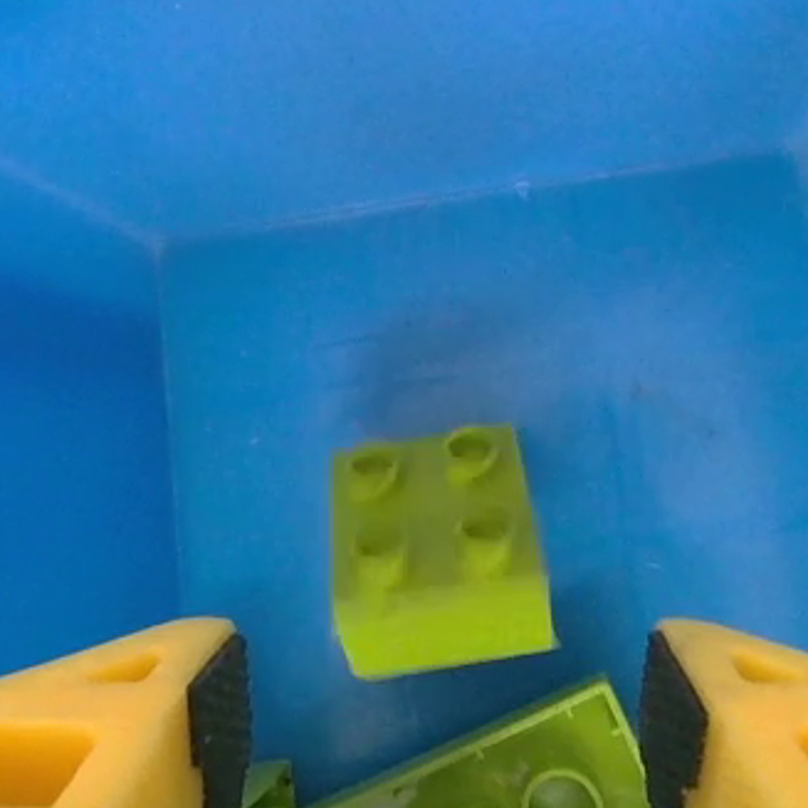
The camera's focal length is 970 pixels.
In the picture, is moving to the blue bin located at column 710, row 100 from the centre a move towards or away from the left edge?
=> away from
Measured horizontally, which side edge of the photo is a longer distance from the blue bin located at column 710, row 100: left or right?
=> left
